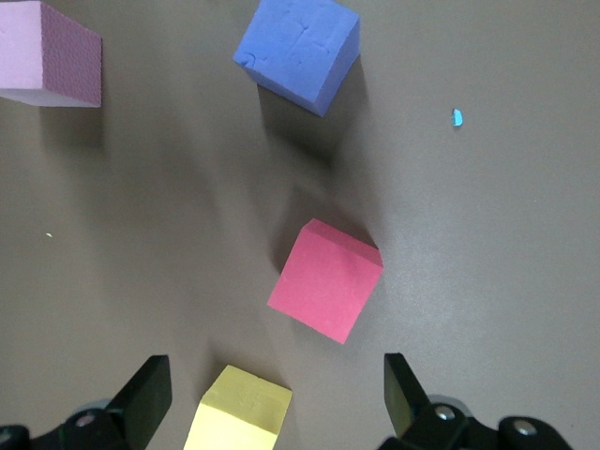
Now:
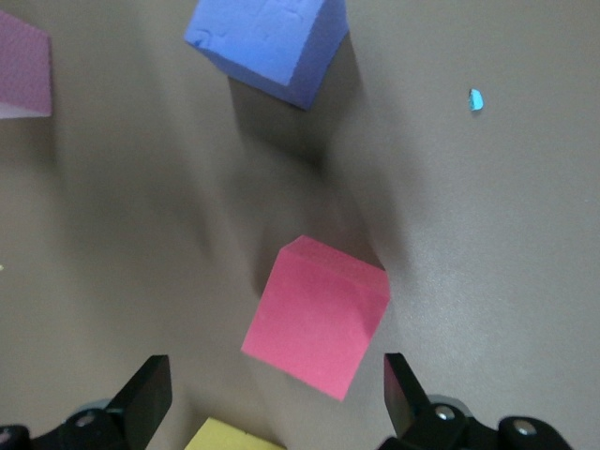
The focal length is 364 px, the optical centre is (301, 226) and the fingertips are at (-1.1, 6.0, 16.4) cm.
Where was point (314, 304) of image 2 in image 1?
[326, 270]
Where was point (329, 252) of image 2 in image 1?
[336, 232]
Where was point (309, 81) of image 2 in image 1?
[328, 96]
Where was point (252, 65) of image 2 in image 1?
[287, 84]
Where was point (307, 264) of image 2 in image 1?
[322, 240]
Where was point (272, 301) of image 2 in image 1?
[293, 267]
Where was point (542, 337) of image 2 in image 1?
[496, 305]
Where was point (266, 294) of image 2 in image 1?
[289, 262]
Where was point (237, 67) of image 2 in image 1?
[273, 84]
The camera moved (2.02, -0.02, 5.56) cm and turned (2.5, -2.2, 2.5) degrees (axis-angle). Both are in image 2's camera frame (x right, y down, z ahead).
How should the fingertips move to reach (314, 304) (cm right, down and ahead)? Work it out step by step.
Match in image 1: (326, 270)
Lens distortion: small
Without the rotation = (326, 270) rotated by (-2.5, 2.2, -2.5) degrees = (343, 285)
Parallax in x = 343 - 314 = 29 px
Pixels from centre = 343 - 301 = 42 px
Depth = (focal length * move right - pixels from centre * move ahead) / parallax = (364 * 2.02 - 42 * 5.56) / 29 = (735.28 - 233.52) / 29 = 501.76 / 29 = 17.3 cm
Right of the camera = (x - centre x) * depth / focal length = (314 - 301) * 17.3 / 364 = 0.6 cm
Down from the camera = (y - centre y) * depth / focal length = (304 - 226) * 17.3 / 364 = 3.7 cm
From the fingertips = (right, down, depth) - fingertips = (0.6, 3.7, 17.3) - (-1.1, 6.0, 16.4) = (1.7, -2.3, 0.9) cm
Between the fingers? no
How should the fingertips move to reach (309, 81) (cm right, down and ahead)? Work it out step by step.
Match in image 1: (328, 96)
Lens distortion: small
Without the rotation = (328, 96) rotated by (-2.5, 2.2, -2.5) degrees = (336, 112)
Parallax in y = 112 - 81 = 31 px
Pixels from centre = 112 - 226 = -114 px
Depth = (focal length * move down - pixels from centre * move ahead) / parallax = (364 * (-0.02) - (-114) * 5.56) / 31 = (-7.28 - (-633.84)) / 31 = 626.56 / 31 = 20.2 cm
Right of the camera = (x - centre x) * depth / focal length = (309 - 301) * 20.2 / 364 = 0.4 cm
Down from the camera = (y - centre y) * depth / focal length = (81 - 226) * 20.2 / 364 = -8.0 cm
From the fingertips = (right, down, depth) - fingertips = (0.4, -8.0, 20.2) - (-1.1, 6.0, 16.4) = (1.5, -14.0, 3.8) cm
Between the fingers? no
